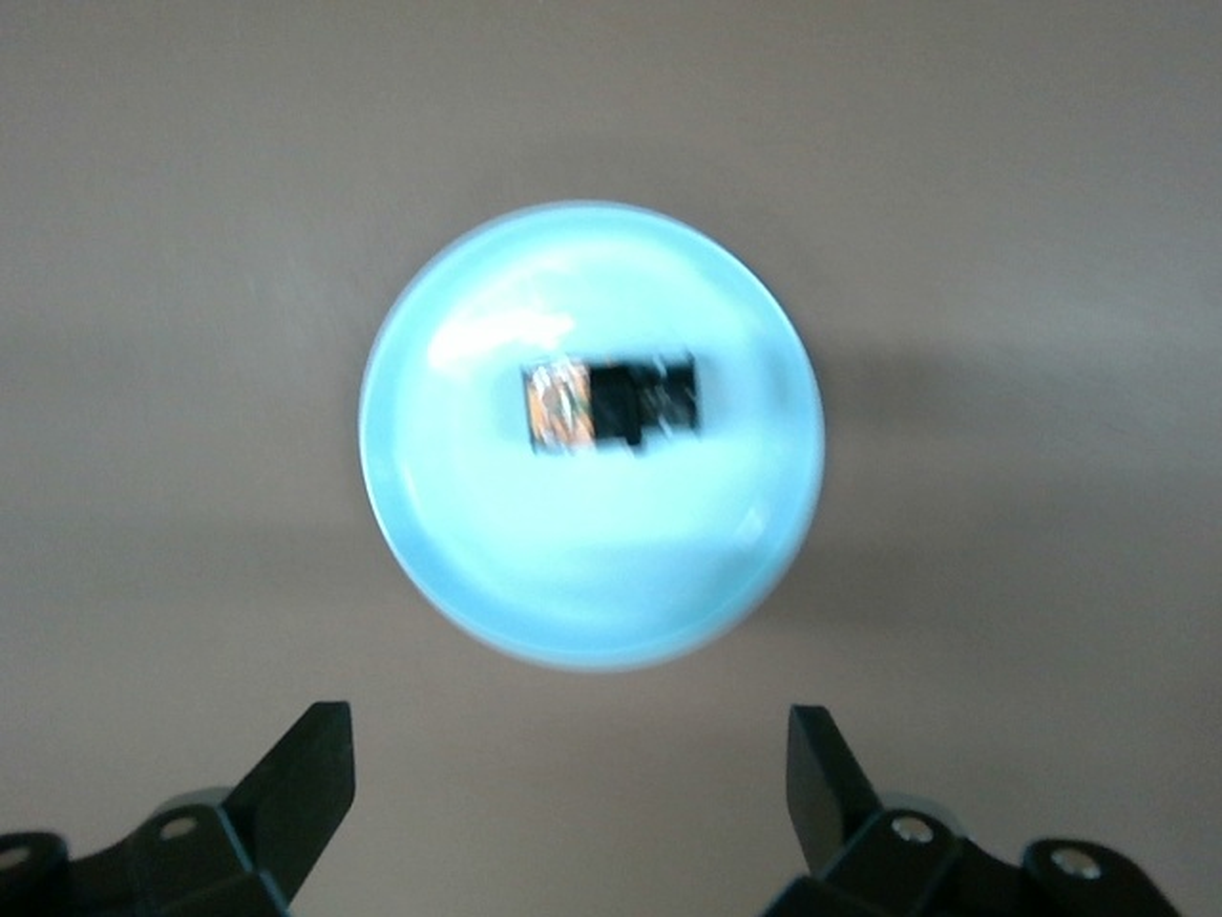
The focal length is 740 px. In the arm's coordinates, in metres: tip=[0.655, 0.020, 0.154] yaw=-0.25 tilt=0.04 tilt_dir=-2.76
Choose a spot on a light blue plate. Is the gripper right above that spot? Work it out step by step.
Light blue plate: at (608, 554)
Going straight down, the gripper lands at: (605, 570)
Offset right in the picture ≈ 0.001 m
Offset up in the picture ≈ 0.008 m
Picture right, in the arm's axes = (cos(yaw), sin(yaw)) = (cos(-0.25), sin(-0.25)) = (0.969, -0.247)
Picture up, in the arm's axes = (-sin(yaw), cos(yaw)) = (0.247, 0.969)
Move = offset right × picture right + offset up × picture up = 0.001 × (0.969, -0.247) + 0.008 × (0.247, 0.969) = (0.003, 0.008) m
New position = tip + move = (0.655, 0.020) + (0.003, 0.008) = (0.658, 0.028) m
Distance to move = √(0.003² + 0.008²) = 0.009 m
Lined up (within 0.02 m)? 0.009 < 0.02, so yes
